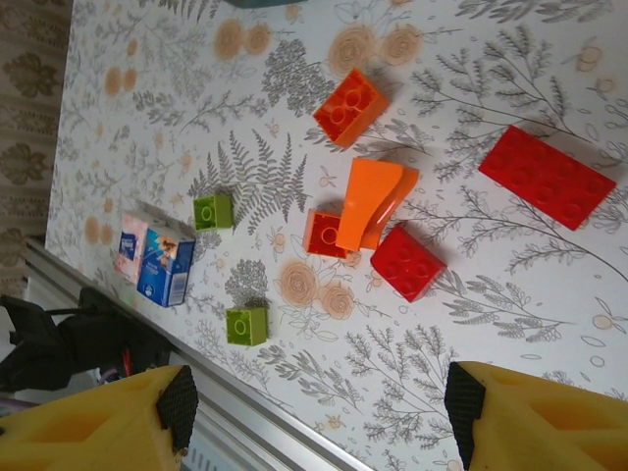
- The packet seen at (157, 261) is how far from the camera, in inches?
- About 15.7 in.
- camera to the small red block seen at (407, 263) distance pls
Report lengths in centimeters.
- About 25.7 cm.
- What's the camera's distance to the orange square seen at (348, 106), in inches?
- About 11.1 in.
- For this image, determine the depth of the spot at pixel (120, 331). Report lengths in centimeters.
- About 45.9 cm.
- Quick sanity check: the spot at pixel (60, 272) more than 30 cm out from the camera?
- Yes.
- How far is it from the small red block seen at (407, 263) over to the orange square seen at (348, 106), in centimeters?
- About 12.2 cm.
